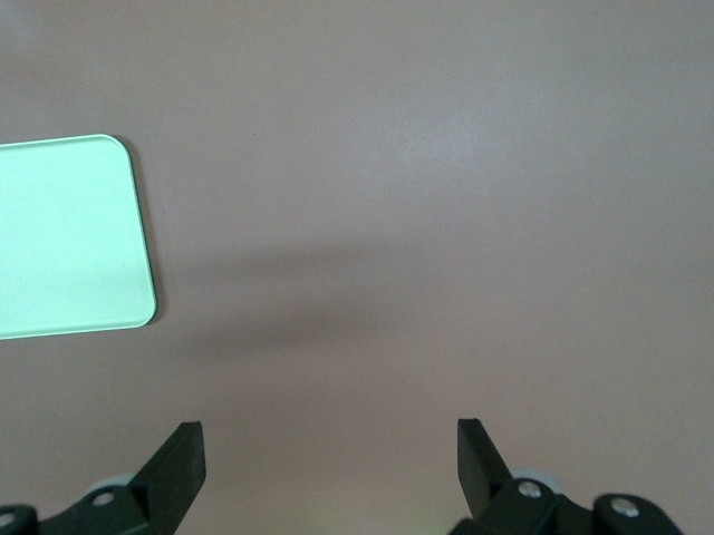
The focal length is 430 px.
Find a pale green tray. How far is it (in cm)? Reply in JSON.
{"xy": [75, 272], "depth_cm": 60.2}
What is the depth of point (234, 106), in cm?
56.2
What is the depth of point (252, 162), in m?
0.574
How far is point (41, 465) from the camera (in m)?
0.664
